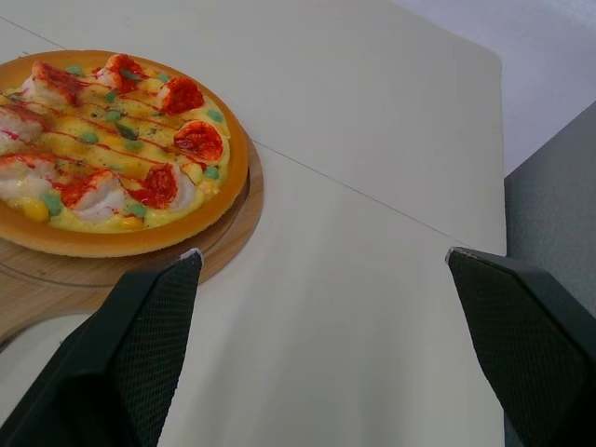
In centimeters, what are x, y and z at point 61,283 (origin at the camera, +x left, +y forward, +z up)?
(12.7, 19.4, -3.2)

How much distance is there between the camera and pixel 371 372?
0.764ft

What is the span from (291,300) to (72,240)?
13.1cm

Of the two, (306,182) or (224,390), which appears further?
(306,182)

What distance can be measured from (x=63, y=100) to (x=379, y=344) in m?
0.259

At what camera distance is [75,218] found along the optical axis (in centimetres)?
19.2

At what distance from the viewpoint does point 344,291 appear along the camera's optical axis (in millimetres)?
259

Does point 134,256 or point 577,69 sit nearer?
point 134,256

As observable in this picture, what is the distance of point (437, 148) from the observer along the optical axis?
0.395m

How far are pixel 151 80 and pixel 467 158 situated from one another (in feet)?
1.066

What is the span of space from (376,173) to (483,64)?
1.180 feet

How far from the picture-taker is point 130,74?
0.841ft

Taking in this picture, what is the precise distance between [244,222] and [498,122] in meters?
0.390

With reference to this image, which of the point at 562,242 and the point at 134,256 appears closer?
the point at 134,256

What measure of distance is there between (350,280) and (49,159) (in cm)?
20.2

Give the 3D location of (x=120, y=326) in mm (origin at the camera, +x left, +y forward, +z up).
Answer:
(31, 62, -17)

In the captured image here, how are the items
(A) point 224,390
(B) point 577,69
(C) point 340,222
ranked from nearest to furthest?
(A) point 224,390 < (C) point 340,222 < (B) point 577,69

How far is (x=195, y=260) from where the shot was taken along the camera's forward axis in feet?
0.325

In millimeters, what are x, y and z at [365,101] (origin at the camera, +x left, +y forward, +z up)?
(-73, 401, 136)

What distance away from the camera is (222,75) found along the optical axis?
0.346 m

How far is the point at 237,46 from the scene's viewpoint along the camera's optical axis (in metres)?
0.381

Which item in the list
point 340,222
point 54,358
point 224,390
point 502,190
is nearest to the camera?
point 54,358

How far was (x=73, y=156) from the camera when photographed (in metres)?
0.212
